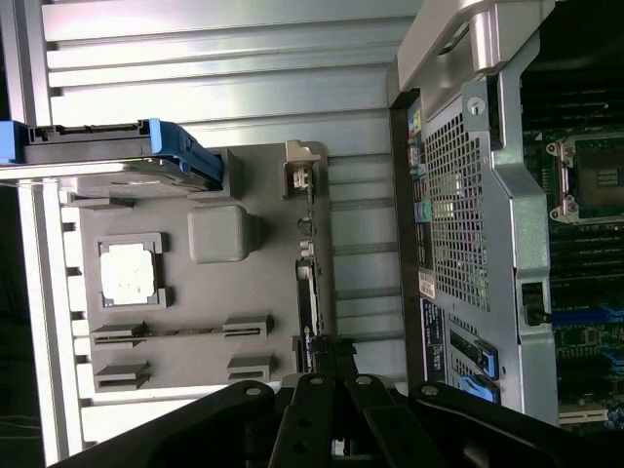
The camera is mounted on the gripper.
width of the square processor socket at <129, 255>	1.9 in.
the square processor socket at <129, 255> vs the perforated silver drive cage at <488, 223> closest	The perforated silver drive cage.
